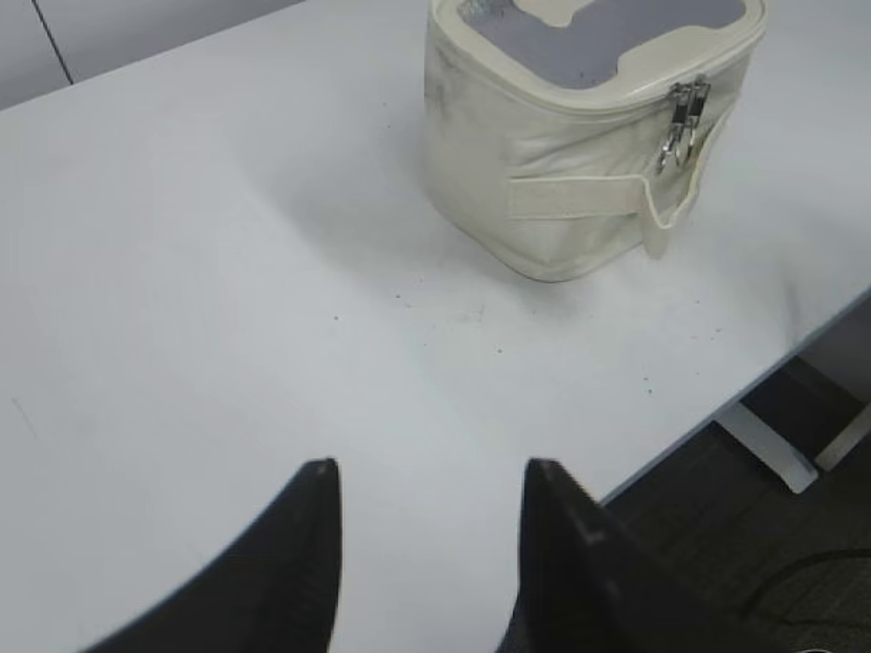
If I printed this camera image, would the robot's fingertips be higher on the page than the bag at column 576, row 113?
No.

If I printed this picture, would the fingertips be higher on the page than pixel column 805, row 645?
Yes.

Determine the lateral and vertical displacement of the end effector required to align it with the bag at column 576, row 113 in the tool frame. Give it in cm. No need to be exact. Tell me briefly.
The gripper should go 8 centimeters right and 4 centimeters up.

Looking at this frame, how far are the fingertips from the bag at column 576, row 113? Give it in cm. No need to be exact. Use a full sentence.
The bag at column 576, row 113 is located 31 centimeters from the end effector's fingertips.

